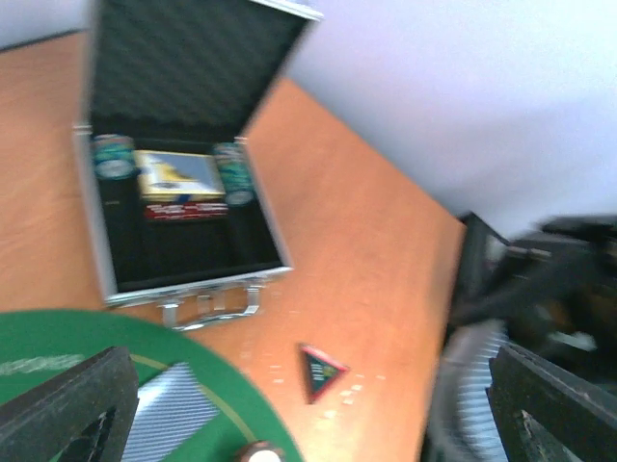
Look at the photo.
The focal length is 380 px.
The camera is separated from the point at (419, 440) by 46.2 cm.
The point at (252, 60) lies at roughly 41.8 cm from the camera.
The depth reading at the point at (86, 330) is 34.7 cm.
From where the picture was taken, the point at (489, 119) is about 69.8 cm away.
